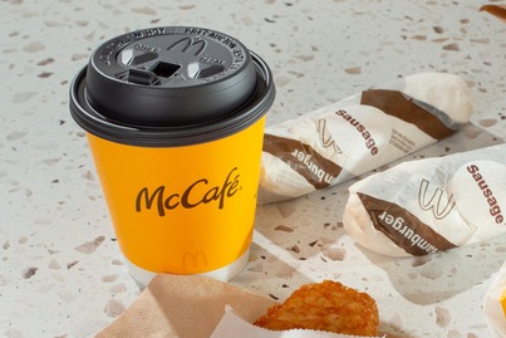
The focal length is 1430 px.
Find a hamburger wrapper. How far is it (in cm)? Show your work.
Position in the image: (360, 133)
Endpoints: (263, 174), (468, 91)
Apparent size = √((468 − 263)² + (174 − 91)²) = 221 px
Real size ≈ 12.0 cm
Distance from the camera = focal length × real size / apparent size = 1430 × 12.0 / 221 = 77.6 cm
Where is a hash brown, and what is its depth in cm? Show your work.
Position in the image: (324, 310)
Endpoints: (254, 322), (377, 310)
Apparent size = √((377 − 254)² + (322 − 310)²) = 124 px
Real size ≈ 5.8 cm
Distance from the camera = focal length × real size / apparent size = 1430 × 5.8 / 124 = 66.9 cm
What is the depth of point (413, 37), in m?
0.915
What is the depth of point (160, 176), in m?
0.642
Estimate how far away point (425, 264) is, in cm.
73.3
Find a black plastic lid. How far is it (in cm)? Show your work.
Position in the image: (171, 87)
Endpoints: (70, 94), (271, 82)
Apparent size = √((271 − 70)² + (94 − 82)²) = 201 px
Real size ≈ 8.9 cm
Distance from the camera = focal length × real size / apparent size = 1430 × 8.9 / 201 = 63.3 cm
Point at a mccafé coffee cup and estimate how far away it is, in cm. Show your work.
Position in the image: (176, 145)
Endpoints: (161, 27), (193, 273)
Apparent size = √((193 − 161)² + (273 − 27)²) = 248 px
Real size ≈ 11.2 cm
Distance from the camera = focal length × real size / apparent size = 1430 × 11.2 / 248 = 64.6 cm
